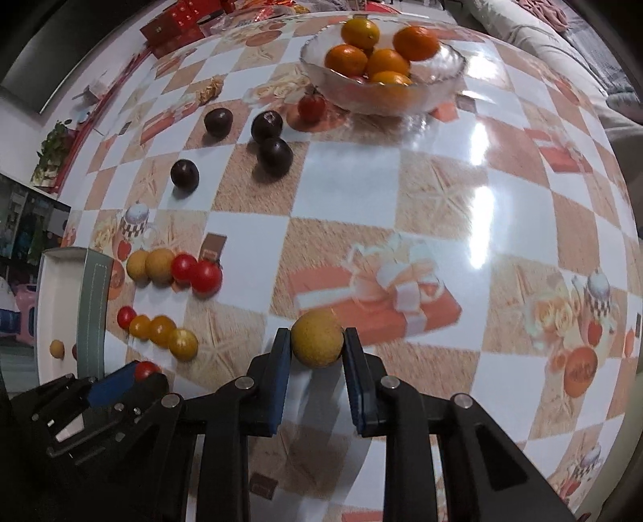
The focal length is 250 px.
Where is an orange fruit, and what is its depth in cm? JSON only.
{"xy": [345, 64], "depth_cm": 14.5}
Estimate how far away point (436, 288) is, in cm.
13.2
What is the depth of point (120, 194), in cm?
20.8
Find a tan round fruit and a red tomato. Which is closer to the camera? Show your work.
Tan round fruit: pixel (316, 334), depth ≈ 10.4 cm
Red tomato: pixel (184, 263), depth ≈ 15.1 cm
Comparison: 10.4 < 15.1
Closer to the camera: tan round fruit
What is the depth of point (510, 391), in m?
0.109
